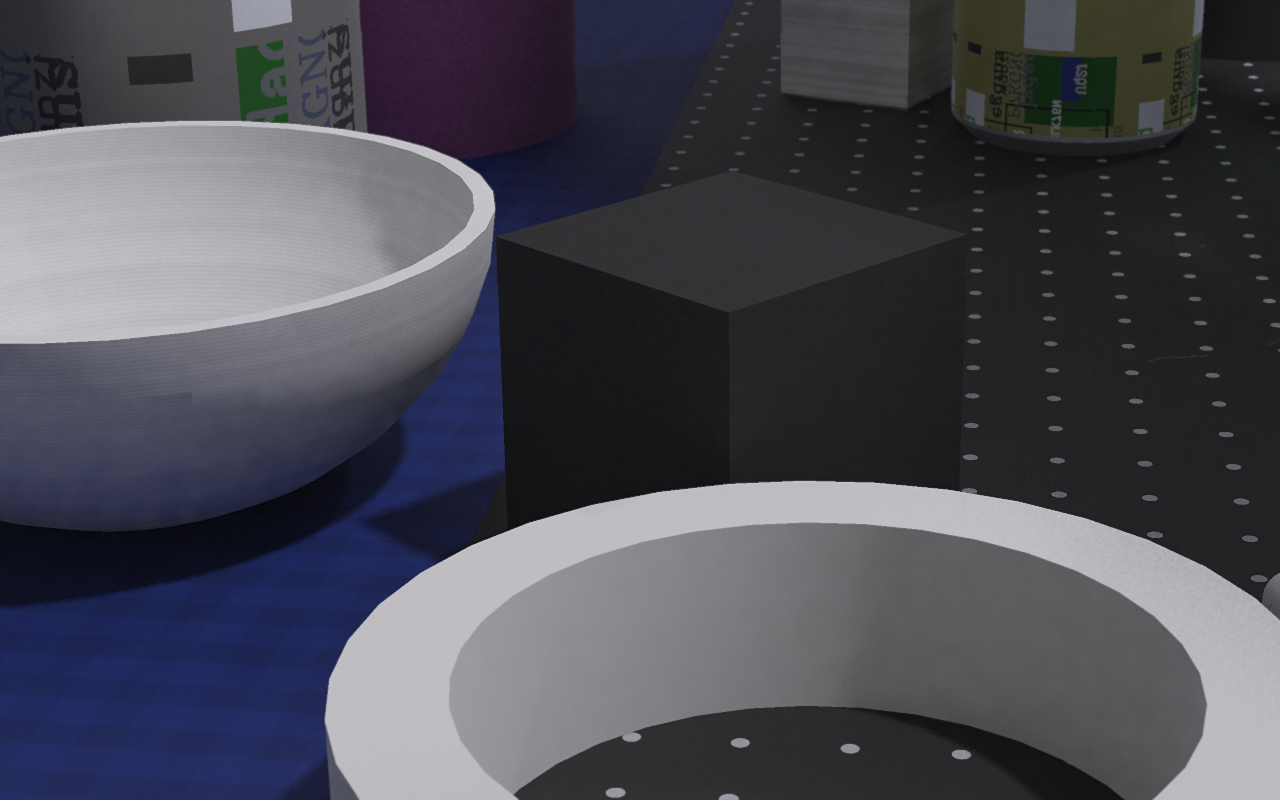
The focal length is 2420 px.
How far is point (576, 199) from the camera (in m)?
0.492
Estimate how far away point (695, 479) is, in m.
0.303
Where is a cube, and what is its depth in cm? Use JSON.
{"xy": [727, 346], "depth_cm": 29.2}
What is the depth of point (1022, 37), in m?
0.505
